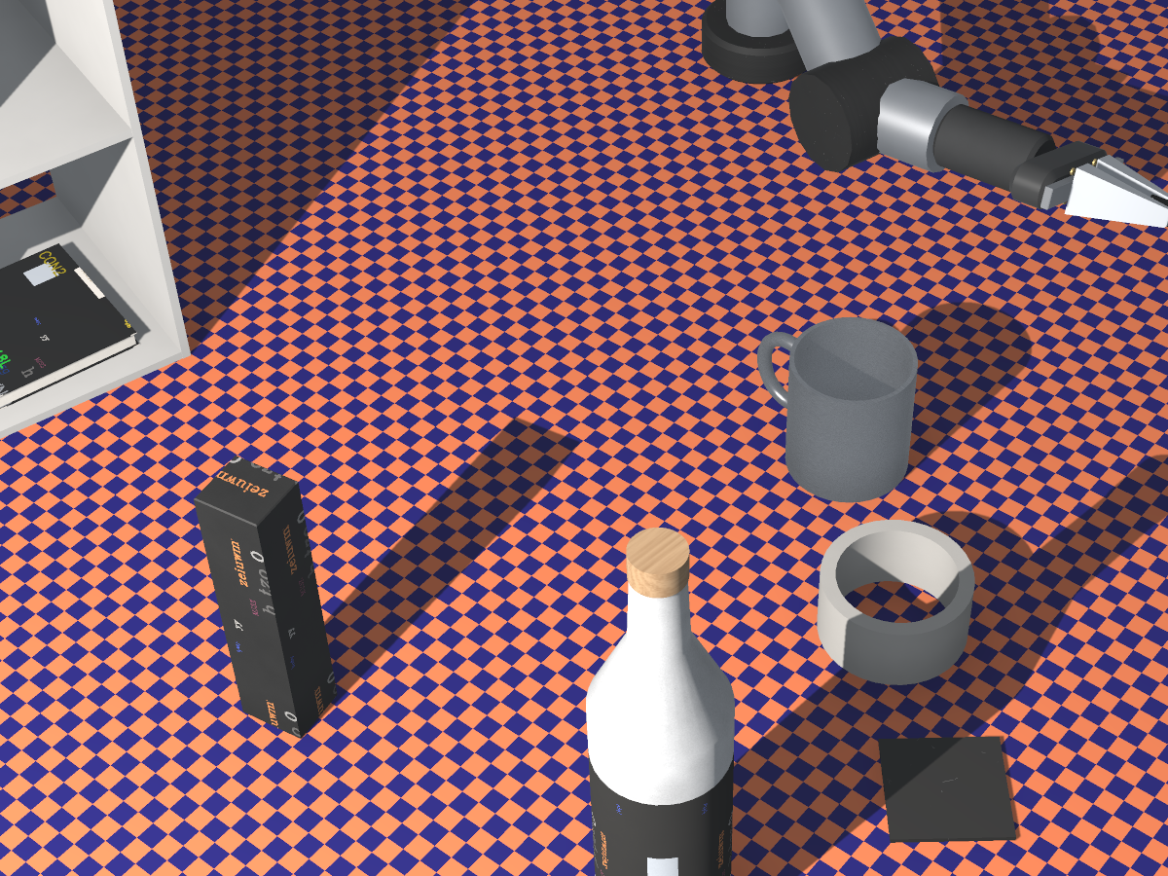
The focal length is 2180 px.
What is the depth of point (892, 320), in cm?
158.6
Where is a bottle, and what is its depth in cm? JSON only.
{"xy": [660, 731], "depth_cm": 107.7}
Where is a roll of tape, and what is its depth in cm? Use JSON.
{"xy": [898, 563], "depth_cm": 139.6}
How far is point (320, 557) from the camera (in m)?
1.441
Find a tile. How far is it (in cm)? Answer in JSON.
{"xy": [946, 789], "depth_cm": 128.8}
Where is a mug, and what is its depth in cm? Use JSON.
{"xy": [840, 430], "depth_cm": 141.3}
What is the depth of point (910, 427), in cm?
144.8
